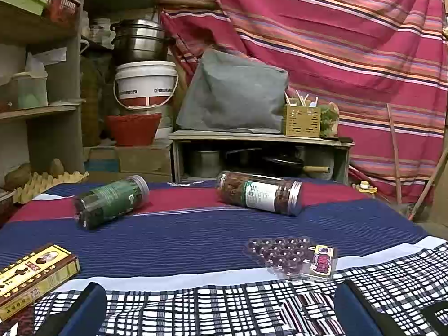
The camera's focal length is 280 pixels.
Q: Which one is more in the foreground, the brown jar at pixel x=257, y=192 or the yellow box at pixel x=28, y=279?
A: the yellow box
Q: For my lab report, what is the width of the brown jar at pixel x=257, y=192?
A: 0.056 m
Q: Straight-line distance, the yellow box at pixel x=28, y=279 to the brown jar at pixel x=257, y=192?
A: 0.358 m
